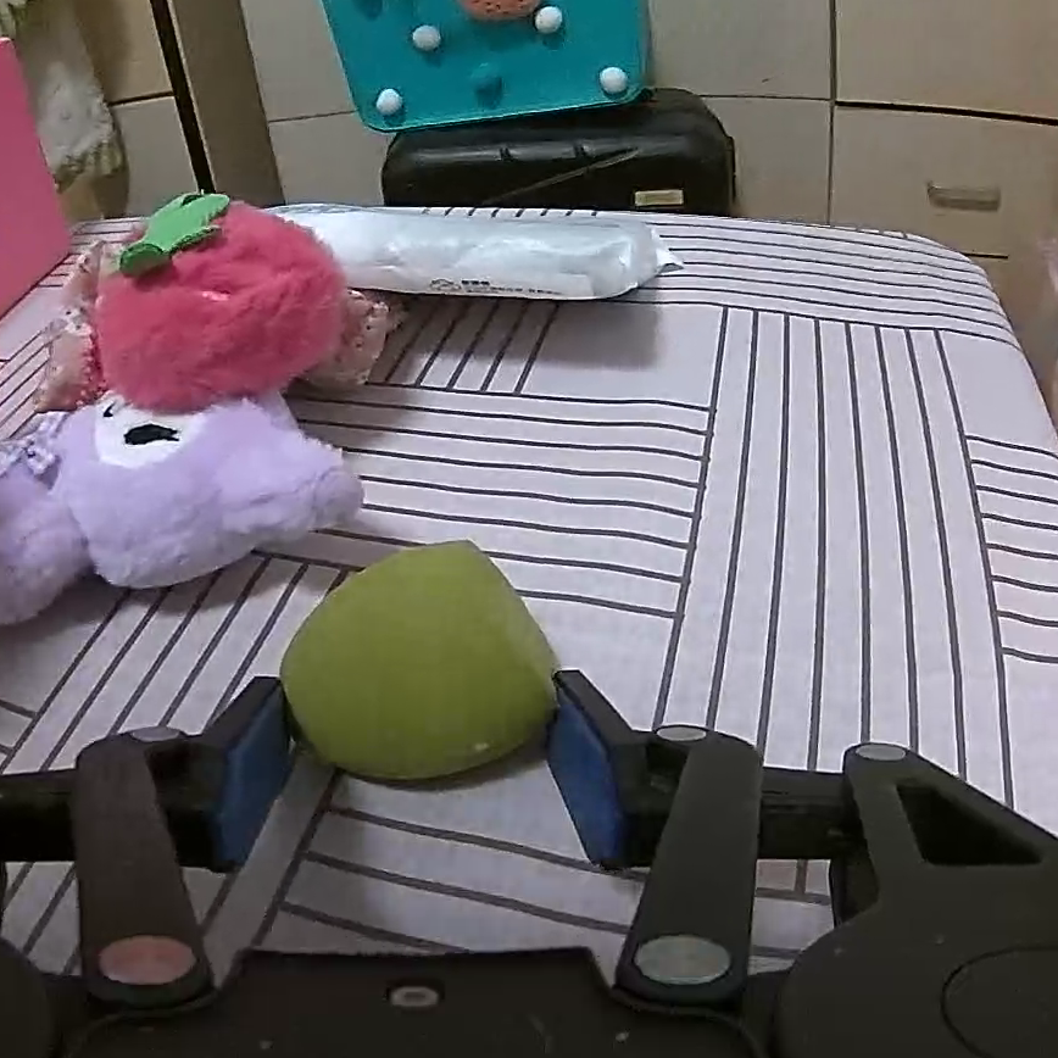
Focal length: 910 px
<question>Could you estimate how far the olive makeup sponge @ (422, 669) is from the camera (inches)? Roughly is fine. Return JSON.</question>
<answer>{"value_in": 5}</answer>
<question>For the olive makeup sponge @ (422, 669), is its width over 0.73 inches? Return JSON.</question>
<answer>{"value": true}</answer>
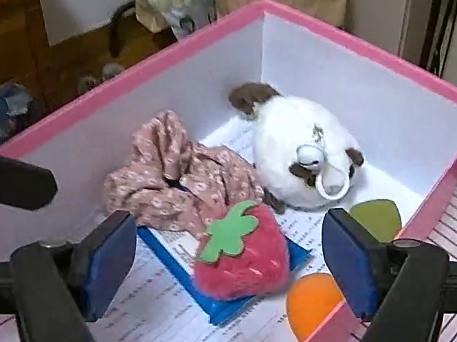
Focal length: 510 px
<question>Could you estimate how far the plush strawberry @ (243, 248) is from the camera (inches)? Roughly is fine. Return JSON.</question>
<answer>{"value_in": 12}</answer>
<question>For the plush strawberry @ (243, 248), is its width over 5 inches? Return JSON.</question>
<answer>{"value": false}</answer>
